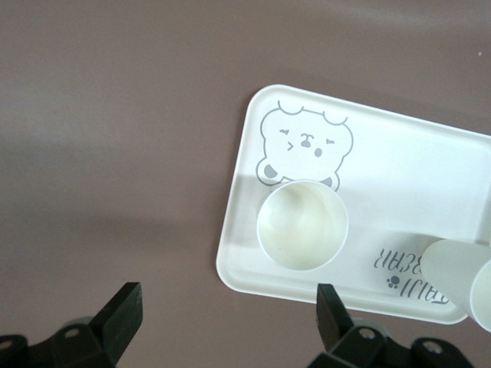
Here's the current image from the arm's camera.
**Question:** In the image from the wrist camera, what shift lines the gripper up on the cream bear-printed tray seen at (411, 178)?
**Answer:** 7.6 inches to the right, 2.3 inches up

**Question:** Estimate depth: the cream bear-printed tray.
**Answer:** 13.1 inches

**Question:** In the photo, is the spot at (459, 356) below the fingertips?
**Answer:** yes

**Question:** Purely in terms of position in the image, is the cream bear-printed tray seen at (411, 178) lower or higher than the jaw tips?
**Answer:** higher

